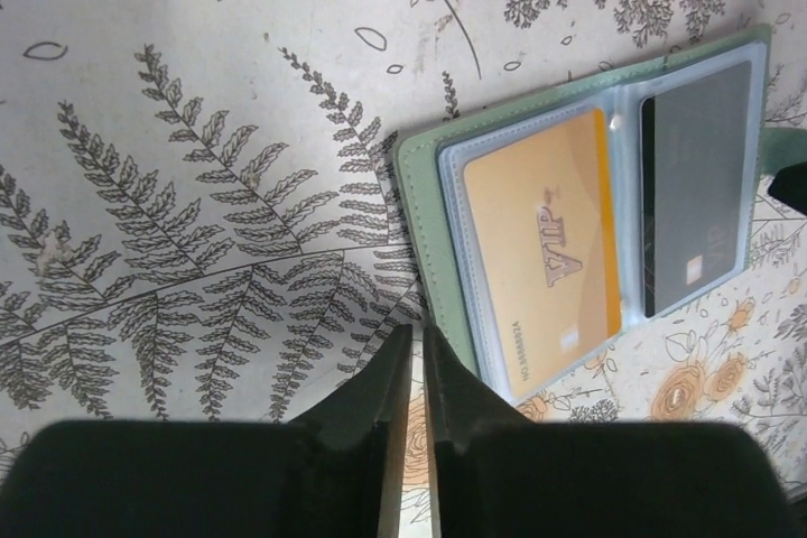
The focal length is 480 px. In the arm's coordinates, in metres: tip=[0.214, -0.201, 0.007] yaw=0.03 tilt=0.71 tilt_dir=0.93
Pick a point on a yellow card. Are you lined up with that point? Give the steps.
Yellow card: at (539, 182)
Spot straight below the gripper: (413, 330)
Error right in the image ≈ 0.040 m
Error up in the image ≈ 0.045 m
Image right, in the arm's axes = (cos(yaw), sin(yaw)) = (cos(0.03), sin(0.03)) = (1.000, 0.030)
Image up, in the arm's axes = (-sin(yaw), cos(yaw)) = (-0.030, 1.000)
Move = error right × image right + error up × image up = 0.040 × (1.000, 0.030) + 0.045 × (-0.030, 1.000) = (0.039, 0.046) m
Goal = tip + move = (0.214, -0.201) + (0.039, 0.046) = (0.253, -0.155) m
Length of the move = √(0.039² + 0.046²) = 0.060 m
Lined up (within 0.02 m)? 0.060 ≥ 0.02, so no
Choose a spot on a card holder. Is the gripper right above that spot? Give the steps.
Card holder: at (510, 271)
Spot straight below the gripper: (413, 330)
Error right in the image ≈ 0.032 m
Error up in the image ≈ 0.017 m
Image right, in the arm's axes = (cos(yaw), sin(yaw)) = (cos(0.03), sin(0.03)) = (1.000, 0.030)
Image up, in the arm's axes = (-sin(yaw), cos(yaw)) = (-0.030, 1.000)
Move = error right × image right + error up × image up = 0.032 × (1.000, 0.030) + 0.017 × (-0.030, 1.000) = (0.031, 0.018) m
Goal = tip + move = (0.214, -0.201) + (0.031, 0.018) = (0.245, -0.183) m
Length of the move = √(0.031² + 0.018²) = 0.036 m
Lined up (within 0.02 m)? 0.036 ≥ 0.02, so no
